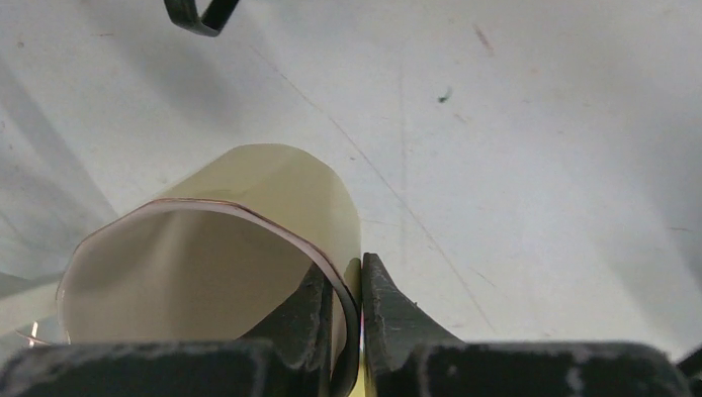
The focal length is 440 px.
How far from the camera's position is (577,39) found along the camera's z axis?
29.3 cm

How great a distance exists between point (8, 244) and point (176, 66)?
178mm

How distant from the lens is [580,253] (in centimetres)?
30.1

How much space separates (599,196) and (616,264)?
1.97 inches

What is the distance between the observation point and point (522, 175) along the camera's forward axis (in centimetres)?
29.9

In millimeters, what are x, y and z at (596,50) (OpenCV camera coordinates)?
(167, -101, 293)

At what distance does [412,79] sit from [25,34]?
0.269m

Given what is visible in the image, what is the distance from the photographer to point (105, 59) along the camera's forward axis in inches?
11.98

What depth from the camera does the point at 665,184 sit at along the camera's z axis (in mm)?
297

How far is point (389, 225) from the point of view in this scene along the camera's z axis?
0.304m

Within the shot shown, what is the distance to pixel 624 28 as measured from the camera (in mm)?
292

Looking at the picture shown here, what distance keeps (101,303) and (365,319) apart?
8.4 cm

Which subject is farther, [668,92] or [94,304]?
[668,92]

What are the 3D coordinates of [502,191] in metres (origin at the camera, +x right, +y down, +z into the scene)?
(0.105, -0.005, 0.300)

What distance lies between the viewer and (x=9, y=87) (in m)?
0.308

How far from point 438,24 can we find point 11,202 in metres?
0.326

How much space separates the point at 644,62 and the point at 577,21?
0.178ft

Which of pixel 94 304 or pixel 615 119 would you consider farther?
pixel 615 119

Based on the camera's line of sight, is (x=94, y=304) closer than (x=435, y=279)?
Yes

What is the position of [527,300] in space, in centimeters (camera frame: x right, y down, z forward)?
(12.5, 7.3, 30.4)

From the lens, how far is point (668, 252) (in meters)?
0.299
